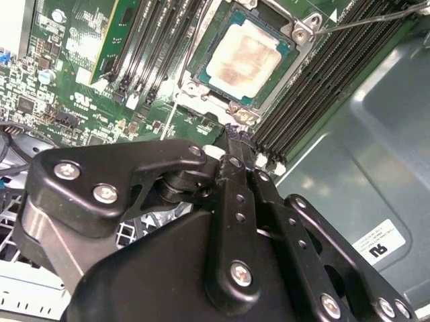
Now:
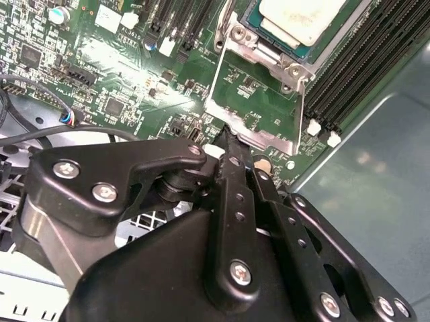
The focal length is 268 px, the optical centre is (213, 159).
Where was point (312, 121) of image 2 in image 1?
[260, 155]
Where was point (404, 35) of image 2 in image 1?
[332, 87]
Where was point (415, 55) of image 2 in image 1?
[344, 102]
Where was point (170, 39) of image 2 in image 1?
[135, 96]
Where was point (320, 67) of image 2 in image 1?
[266, 111]
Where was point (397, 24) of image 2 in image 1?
[325, 79]
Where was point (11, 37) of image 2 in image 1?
[10, 91]
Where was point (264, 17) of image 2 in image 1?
[211, 77]
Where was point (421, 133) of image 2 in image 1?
[339, 172]
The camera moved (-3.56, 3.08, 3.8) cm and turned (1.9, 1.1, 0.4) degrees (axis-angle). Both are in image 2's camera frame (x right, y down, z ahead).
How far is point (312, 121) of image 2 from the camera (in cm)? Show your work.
In image 1: (260, 155)
Lens distortion: small
Without the rotation = (260, 155) rotated by (-1.9, -1.1, -0.4) degrees = (255, 164)
Parallax in x = 255 - 312 = -57 px
Pixels from centre = 255 - 213 = 42 px
Depth = (focal length * move right - pixels from centre * move ahead) / parallax = (268 * (-3.56) - 42 * 3.8) / (-57) = (-954.08 - 159.6) / (-57) = -1113.68 / (-57) = 19.5 cm
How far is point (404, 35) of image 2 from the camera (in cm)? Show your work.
In image 1: (332, 87)
Lens distortion: small
Without the rotation = (332, 87) rotated by (-1.9, -1.1, -0.4) degrees = (324, 96)
Parallax in x = 324 - 404 = -80 px
Pixels from centre = 324 - 213 = 111 px
Depth = (focal length * move right - pixels from centre * move ahead) / parallax = (268 * (-3.56) - 111 * 3.8) / (-80) = (-954.08 - 421.8) / (-80) = -1375.88 / (-80) = 17.2 cm
